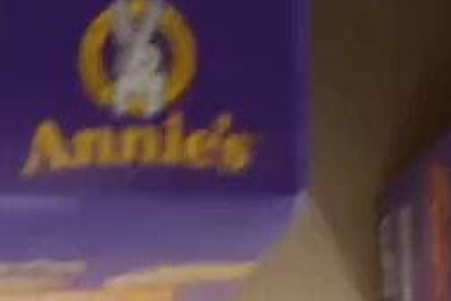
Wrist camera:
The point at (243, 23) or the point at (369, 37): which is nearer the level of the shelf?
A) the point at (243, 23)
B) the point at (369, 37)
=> B)
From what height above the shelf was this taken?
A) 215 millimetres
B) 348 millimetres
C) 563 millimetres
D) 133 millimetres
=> B)
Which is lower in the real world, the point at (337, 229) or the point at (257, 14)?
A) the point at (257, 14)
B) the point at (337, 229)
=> B)
